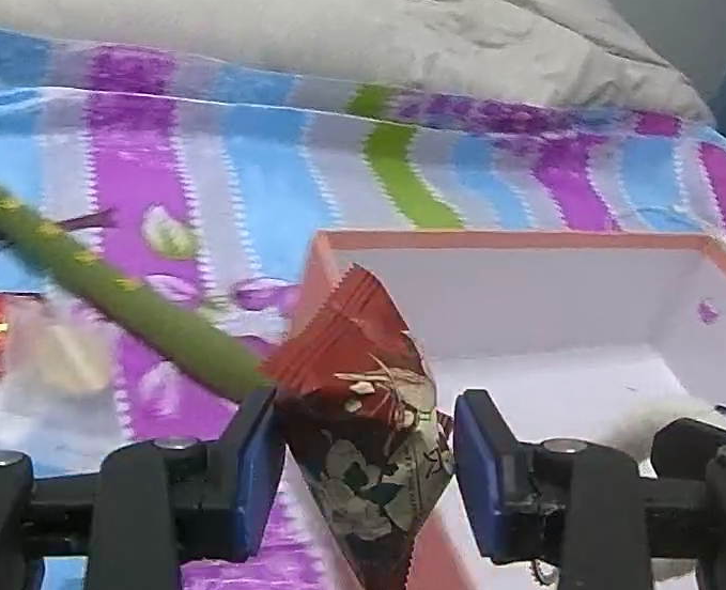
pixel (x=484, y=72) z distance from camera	87 centimetres
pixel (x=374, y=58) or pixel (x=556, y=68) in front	Pixel (x=374, y=58)
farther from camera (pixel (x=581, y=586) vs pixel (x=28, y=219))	Pixel (x=28, y=219)
